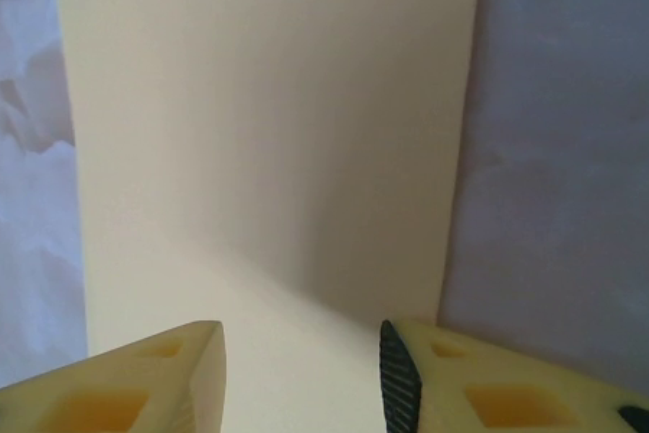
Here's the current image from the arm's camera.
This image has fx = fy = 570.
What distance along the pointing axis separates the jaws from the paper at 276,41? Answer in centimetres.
Roughly 2.8 centimetres ahead of the tips.
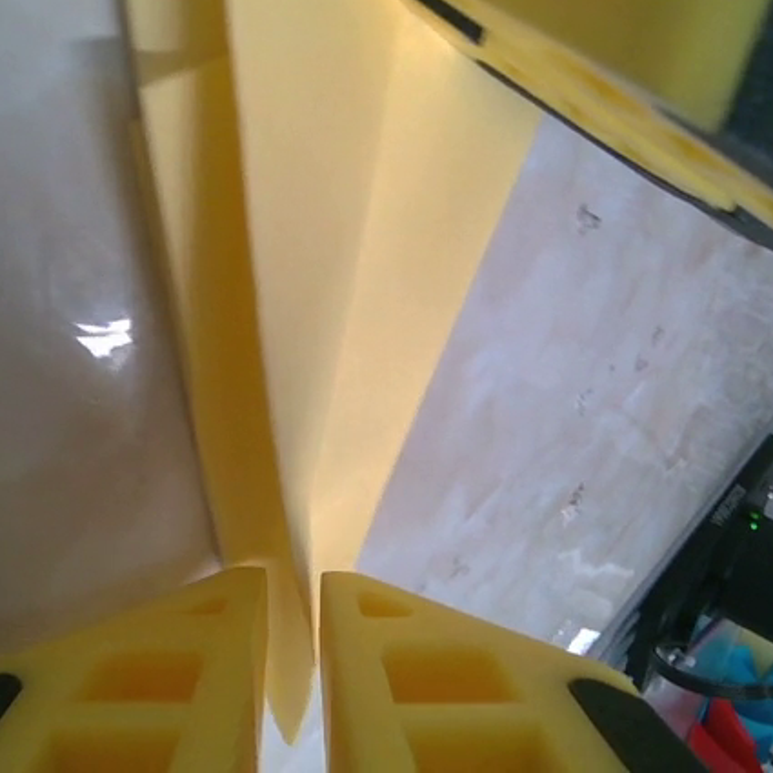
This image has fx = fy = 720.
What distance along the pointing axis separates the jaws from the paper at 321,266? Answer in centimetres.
Roughly 1.0 centimetres ahead of the tips.
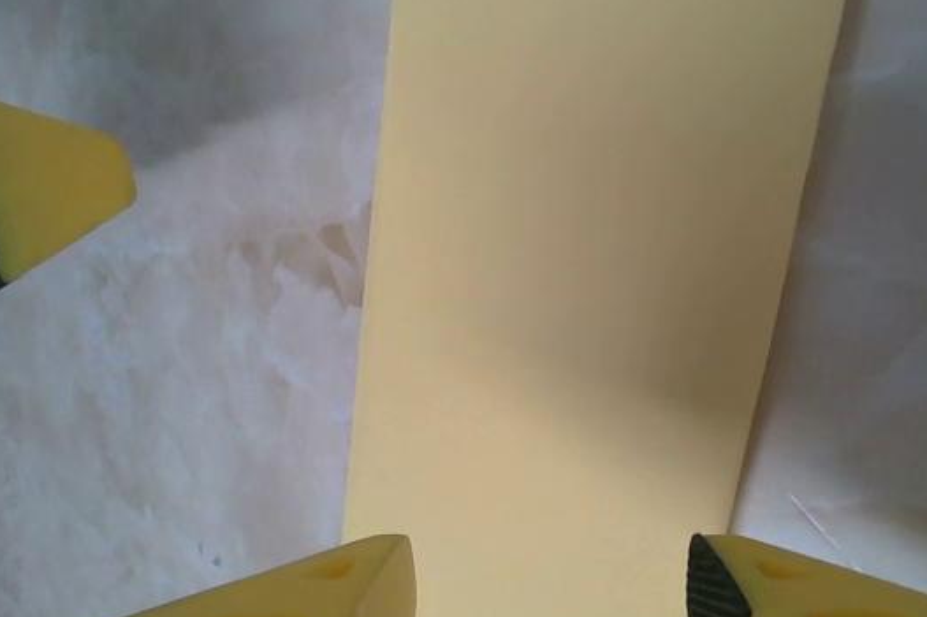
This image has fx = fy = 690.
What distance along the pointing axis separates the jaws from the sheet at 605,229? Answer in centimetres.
Roughly 5.0 centimetres ahead of the tips.
